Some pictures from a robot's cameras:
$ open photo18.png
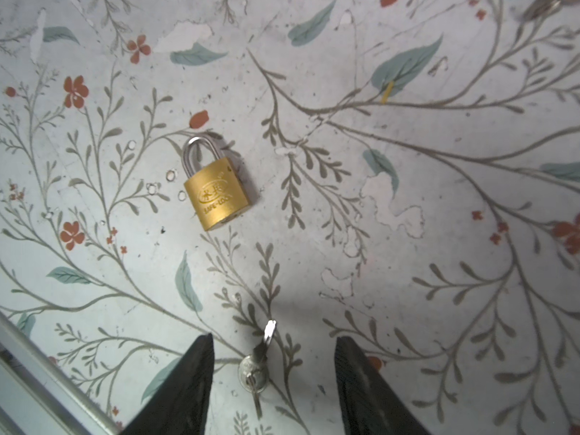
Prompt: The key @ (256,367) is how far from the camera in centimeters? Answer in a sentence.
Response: I'd estimate 11.4 cm.

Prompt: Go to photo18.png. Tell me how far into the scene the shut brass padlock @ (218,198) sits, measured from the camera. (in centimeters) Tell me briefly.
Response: 10.6 cm or so.

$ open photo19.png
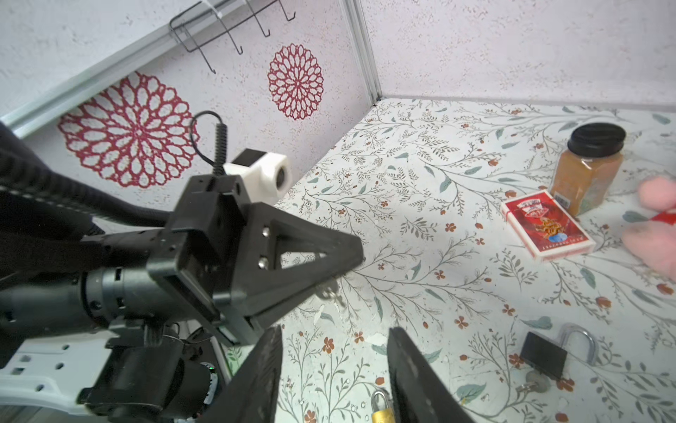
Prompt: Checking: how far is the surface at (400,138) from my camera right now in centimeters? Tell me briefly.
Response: About 57.7 cm from the camera.

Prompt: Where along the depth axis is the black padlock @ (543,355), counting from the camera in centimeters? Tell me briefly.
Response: Roughly 23.8 cm.

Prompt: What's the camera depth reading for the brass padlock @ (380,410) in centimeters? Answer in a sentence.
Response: I'd say 26.7 cm.

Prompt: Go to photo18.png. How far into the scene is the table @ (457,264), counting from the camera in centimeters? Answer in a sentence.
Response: The table @ (457,264) sits about 10.3 cm away.

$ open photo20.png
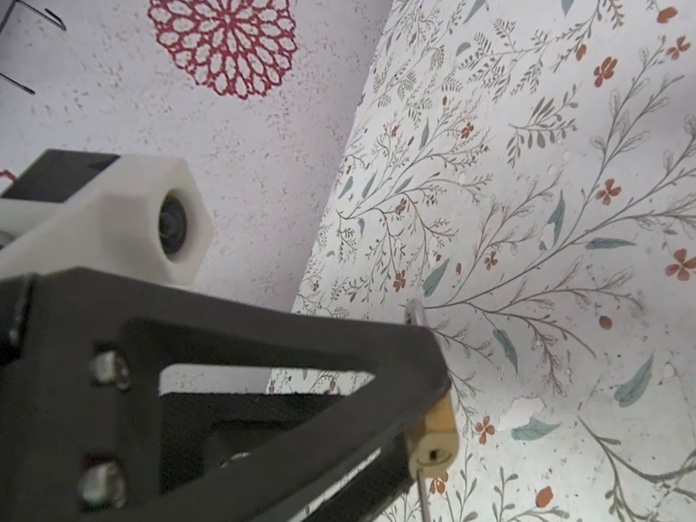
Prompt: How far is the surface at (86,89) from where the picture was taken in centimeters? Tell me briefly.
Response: About 60.4 cm.

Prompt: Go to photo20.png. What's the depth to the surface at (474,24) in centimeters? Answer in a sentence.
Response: It's 43.7 cm away.

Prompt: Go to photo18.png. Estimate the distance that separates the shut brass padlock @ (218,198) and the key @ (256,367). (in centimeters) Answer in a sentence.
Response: I get 7.6 cm.

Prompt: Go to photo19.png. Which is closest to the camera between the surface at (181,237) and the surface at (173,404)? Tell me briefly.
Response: The surface at (181,237), it seems.

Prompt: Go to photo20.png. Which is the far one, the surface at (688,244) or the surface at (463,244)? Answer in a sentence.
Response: The farther one is the surface at (463,244).

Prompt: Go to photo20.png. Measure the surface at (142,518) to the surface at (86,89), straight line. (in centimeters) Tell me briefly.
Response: About 61.4 cm, straight-line.

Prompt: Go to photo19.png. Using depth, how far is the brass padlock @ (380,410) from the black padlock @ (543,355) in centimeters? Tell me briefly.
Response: Just about 17.8 cm.

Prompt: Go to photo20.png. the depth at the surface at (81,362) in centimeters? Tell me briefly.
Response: 9.4 cm.

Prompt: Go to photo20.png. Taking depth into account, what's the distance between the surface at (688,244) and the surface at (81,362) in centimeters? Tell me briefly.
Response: About 21.8 cm.

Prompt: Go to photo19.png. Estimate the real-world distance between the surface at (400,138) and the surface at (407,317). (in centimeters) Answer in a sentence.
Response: It comes to 39.7 cm.

